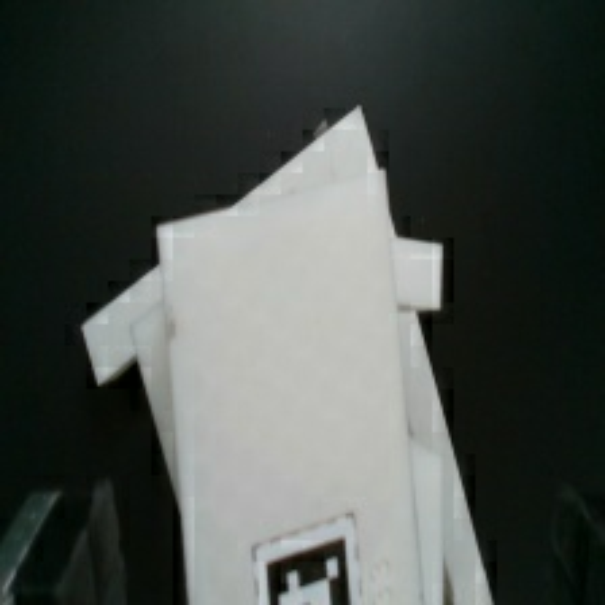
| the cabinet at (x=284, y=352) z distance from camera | 10 cm |
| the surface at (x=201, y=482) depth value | 10 cm |
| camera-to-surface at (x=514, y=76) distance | 30 cm |
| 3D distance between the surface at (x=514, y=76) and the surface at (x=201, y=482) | 28 cm |
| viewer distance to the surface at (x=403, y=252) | 14 cm |
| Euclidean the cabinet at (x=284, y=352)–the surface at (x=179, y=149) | 19 cm |
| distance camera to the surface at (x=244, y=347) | 10 cm |
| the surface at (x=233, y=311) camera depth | 10 cm |
